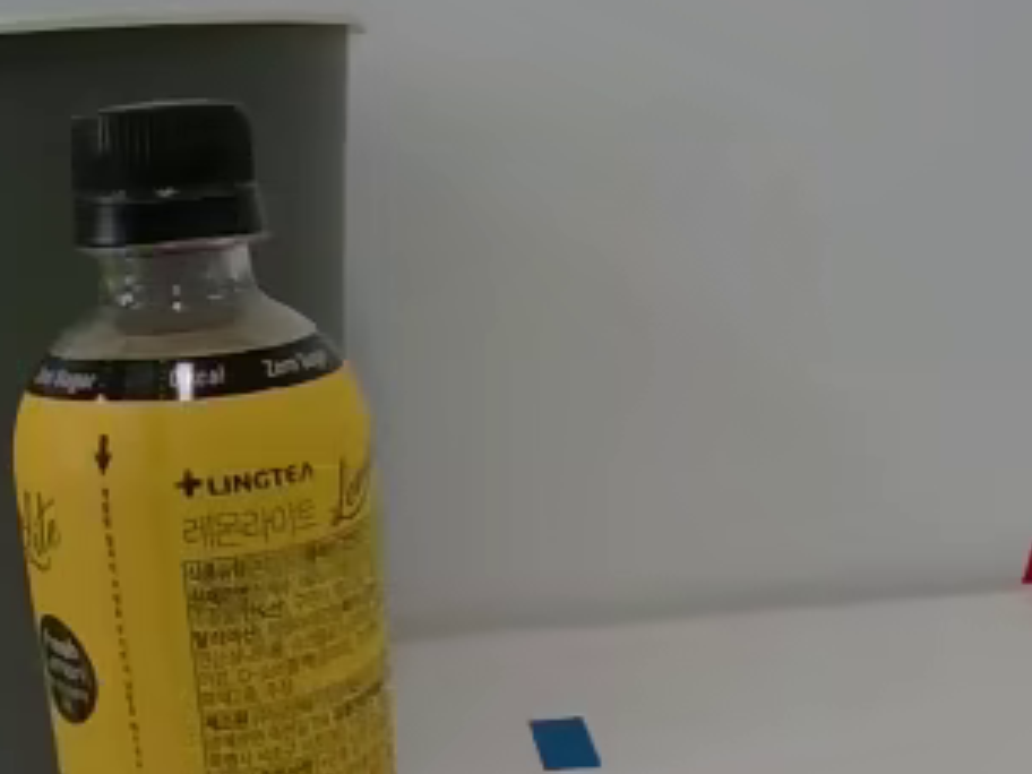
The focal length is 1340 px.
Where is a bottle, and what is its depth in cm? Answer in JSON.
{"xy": [198, 514], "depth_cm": 20.9}
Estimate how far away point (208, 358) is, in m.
0.210
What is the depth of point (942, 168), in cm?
49.8
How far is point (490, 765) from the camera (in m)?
0.439
